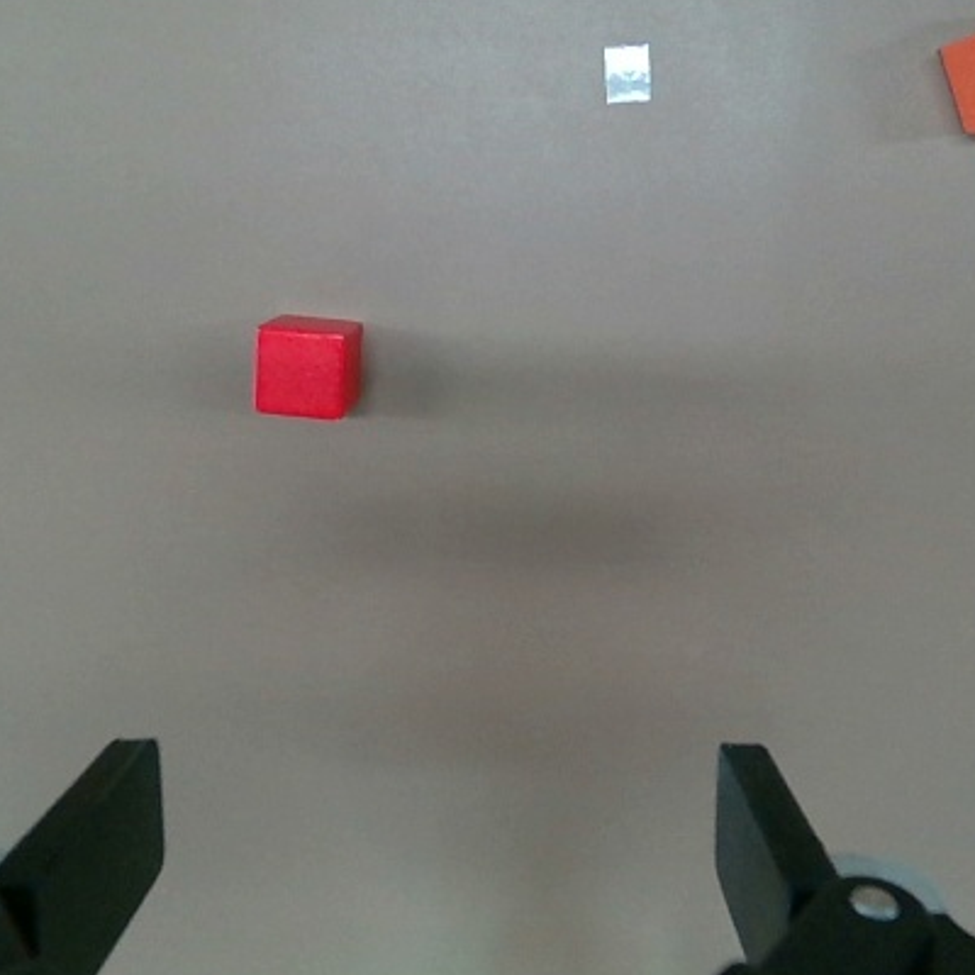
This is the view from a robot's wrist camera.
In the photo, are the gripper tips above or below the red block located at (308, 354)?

below

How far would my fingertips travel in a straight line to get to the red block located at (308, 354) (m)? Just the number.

0.365

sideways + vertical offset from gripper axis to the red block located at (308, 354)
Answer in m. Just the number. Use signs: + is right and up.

[-0.094, 0.060]

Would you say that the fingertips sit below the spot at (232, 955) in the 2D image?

no

